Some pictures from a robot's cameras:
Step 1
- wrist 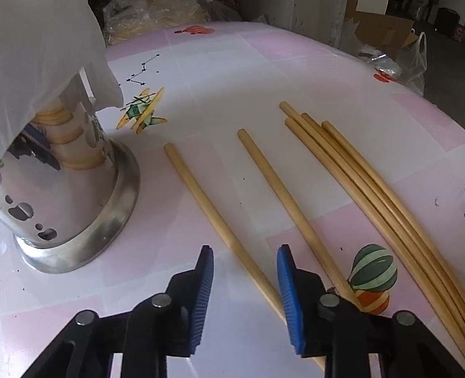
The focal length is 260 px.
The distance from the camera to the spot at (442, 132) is 198 millimeters.
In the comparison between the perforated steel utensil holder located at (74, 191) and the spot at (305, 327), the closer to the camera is the spot at (305, 327).
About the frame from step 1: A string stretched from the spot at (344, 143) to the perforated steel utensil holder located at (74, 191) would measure 183 millimeters.
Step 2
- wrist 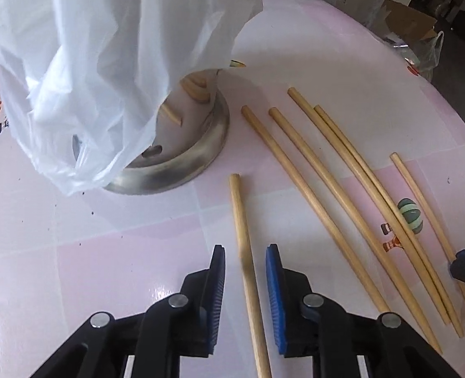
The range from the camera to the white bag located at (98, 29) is 44 millimeters.
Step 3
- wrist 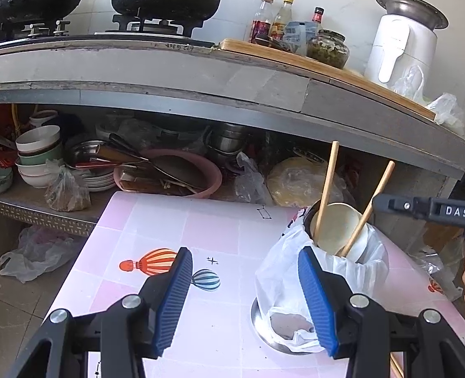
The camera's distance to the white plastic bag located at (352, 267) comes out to 200 millimeters.
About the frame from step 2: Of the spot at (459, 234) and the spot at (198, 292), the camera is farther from the spot at (459, 234).
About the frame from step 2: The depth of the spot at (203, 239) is 146 millimeters.
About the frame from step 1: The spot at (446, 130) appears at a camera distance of 202 millimeters.
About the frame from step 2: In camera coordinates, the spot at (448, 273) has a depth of 148 millimeters.
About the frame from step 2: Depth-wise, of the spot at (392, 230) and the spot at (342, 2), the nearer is the spot at (392, 230).
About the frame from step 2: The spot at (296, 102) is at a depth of 201 millimeters.
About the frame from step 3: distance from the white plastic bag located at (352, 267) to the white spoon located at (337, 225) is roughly 74 millimeters
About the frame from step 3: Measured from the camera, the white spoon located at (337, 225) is 268 millimeters away.
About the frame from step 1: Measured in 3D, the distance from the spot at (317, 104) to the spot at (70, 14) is 205 millimeters.
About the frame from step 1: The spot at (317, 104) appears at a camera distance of 216 millimeters.
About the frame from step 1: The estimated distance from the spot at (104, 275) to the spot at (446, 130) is 335 millimeters.
